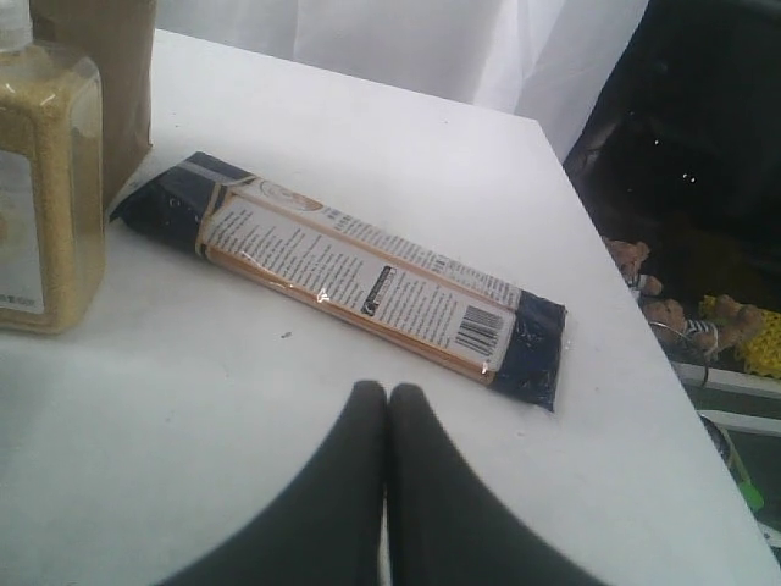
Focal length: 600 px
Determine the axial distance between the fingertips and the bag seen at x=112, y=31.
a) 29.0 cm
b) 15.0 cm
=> a
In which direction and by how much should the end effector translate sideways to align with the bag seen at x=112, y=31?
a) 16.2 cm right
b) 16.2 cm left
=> b
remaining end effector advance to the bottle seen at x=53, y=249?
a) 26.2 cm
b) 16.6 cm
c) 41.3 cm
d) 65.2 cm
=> b
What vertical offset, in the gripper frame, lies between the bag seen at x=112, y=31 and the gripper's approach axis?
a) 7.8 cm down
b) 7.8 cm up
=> b
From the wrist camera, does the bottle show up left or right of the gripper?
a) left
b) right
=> a
